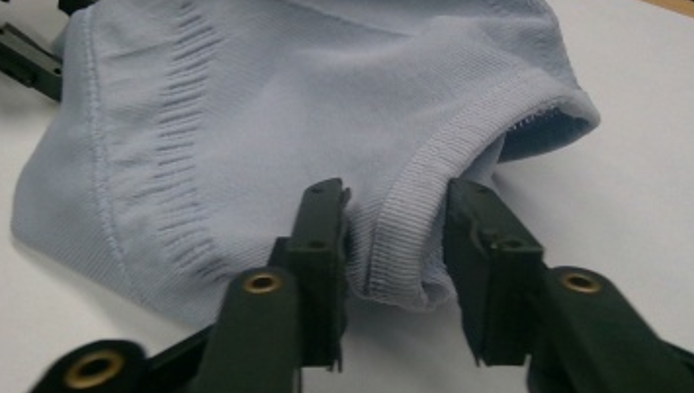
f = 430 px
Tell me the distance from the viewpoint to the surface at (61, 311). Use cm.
15 cm.
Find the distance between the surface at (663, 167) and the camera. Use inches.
8 in.
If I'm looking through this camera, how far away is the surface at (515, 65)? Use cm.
13 cm.
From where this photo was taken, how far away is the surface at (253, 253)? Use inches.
4 in.
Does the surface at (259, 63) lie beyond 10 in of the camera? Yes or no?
No.
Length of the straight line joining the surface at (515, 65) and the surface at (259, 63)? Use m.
0.09 m.
